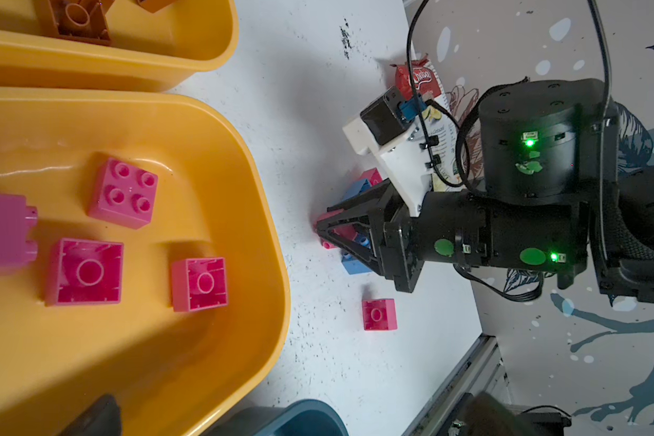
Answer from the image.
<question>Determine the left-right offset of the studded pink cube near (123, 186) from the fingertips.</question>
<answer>Left by 10.2cm</answer>
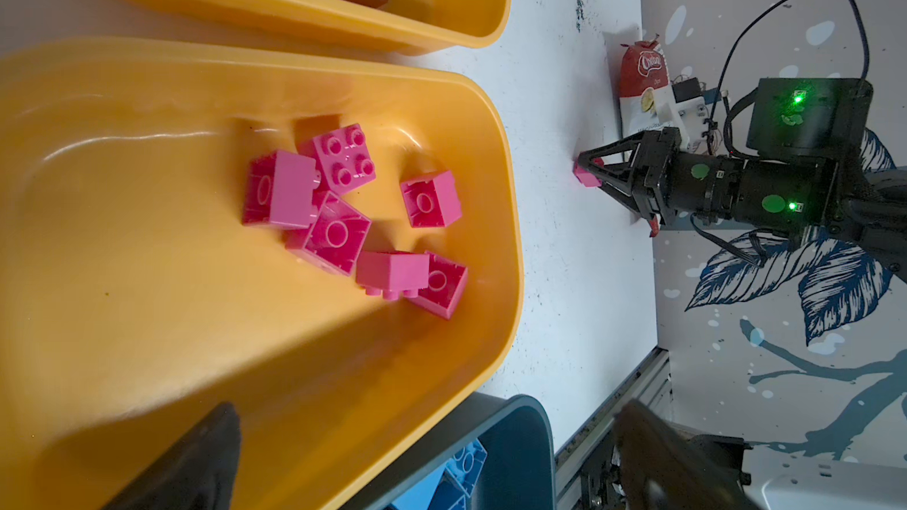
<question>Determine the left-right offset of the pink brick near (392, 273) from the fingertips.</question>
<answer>Left by 1.9cm</answer>
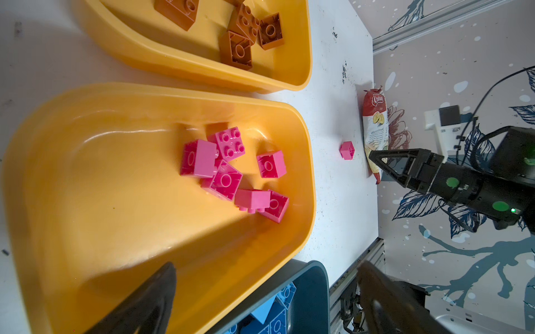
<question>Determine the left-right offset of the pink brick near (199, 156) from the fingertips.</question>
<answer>Left by 6.0cm</answer>
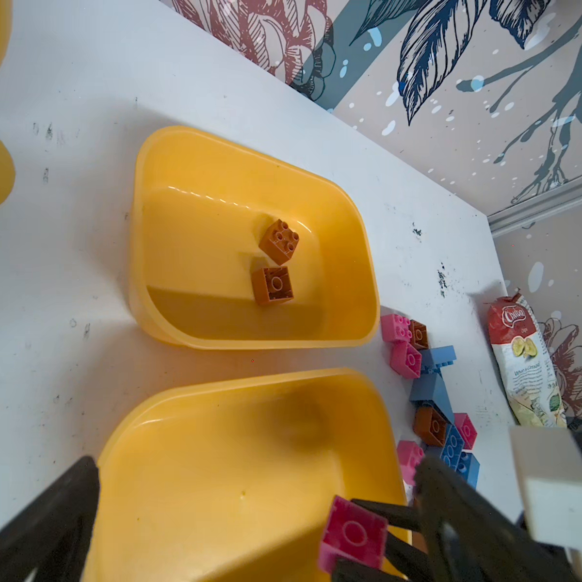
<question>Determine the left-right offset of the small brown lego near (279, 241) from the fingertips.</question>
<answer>Right by 2.4cm</answer>
